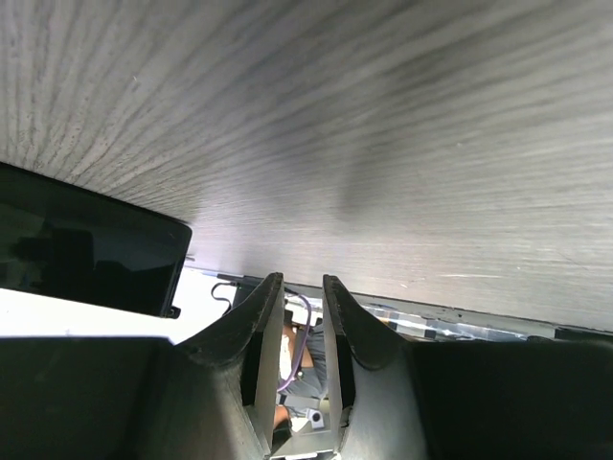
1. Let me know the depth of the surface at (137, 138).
3.7 inches
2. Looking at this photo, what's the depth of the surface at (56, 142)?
4.4 inches
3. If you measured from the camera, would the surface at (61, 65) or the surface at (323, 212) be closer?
the surface at (61, 65)
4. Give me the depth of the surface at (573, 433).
1.2 inches
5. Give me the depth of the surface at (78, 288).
7.2 inches
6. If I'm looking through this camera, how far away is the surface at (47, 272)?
6.9 inches
